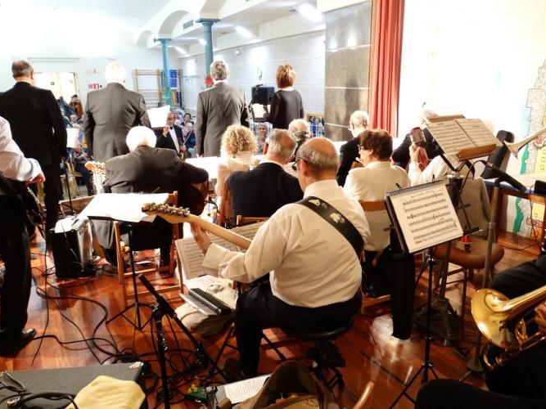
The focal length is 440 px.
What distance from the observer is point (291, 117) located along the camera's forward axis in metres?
4.91

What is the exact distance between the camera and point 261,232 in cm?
175

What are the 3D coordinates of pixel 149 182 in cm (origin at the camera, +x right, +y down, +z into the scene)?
(-85, -15, 303)

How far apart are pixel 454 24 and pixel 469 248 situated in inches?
109

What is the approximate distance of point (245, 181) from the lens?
8.52 feet

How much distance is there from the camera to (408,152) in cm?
412

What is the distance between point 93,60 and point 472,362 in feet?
48.4

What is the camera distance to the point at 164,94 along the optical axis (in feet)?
50.8

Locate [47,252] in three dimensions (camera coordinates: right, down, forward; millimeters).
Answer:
(-2077, 441, 4073)

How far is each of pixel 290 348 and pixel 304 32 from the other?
701cm

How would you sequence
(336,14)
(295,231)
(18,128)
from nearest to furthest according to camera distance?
(295,231), (18,128), (336,14)

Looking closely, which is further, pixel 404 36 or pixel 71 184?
pixel 71 184

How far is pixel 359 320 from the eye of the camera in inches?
113

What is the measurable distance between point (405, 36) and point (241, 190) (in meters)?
3.43

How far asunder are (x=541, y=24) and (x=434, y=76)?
116 cm

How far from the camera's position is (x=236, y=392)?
1.67 meters

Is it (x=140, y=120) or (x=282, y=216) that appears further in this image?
(x=140, y=120)

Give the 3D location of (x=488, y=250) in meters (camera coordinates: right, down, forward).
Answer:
(1.06, 0.23, 2.13)

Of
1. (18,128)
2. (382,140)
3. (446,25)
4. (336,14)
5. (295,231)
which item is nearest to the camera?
(295,231)

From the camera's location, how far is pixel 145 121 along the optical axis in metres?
4.18

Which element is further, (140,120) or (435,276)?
(140,120)

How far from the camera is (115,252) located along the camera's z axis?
10.8 feet

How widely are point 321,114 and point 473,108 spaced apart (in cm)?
367
